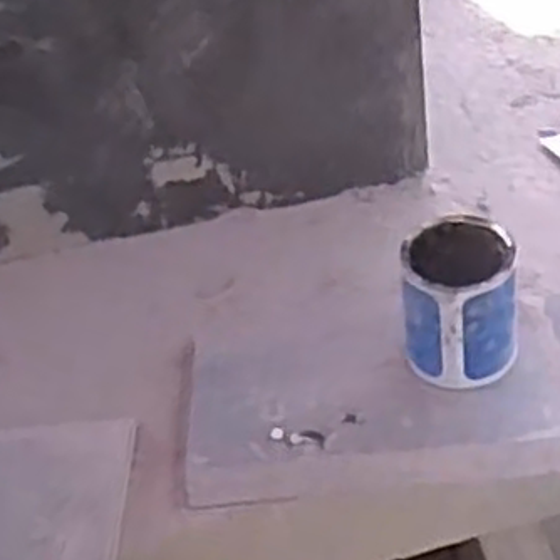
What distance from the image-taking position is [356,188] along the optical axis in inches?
50.31

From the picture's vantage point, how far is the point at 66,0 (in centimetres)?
108.1

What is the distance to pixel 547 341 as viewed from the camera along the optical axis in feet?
3.358

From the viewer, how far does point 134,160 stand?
1193mm

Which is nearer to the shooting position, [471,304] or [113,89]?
[471,304]

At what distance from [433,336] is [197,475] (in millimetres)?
235

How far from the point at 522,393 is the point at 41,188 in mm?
543

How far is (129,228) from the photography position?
1.245m

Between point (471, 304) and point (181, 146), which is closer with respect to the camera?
point (471, 304)

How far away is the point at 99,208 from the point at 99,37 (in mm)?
199

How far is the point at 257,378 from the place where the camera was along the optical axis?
106.1 centimetres

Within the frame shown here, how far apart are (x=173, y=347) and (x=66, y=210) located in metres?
0.201

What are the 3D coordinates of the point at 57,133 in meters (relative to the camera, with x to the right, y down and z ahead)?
(-0.221, -0.147, 1.159)

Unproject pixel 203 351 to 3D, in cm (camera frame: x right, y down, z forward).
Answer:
(-7.3, 6.8, 110.1)

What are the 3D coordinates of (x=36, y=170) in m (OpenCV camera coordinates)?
(-0.248, -0.113, 1.184)

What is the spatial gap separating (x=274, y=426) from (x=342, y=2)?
1.389 feet

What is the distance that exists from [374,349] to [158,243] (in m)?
0.298

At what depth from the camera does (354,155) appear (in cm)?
122.8

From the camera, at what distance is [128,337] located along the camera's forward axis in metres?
1.163

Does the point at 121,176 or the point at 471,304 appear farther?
the point at 121,176

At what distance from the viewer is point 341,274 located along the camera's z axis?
1196 mm
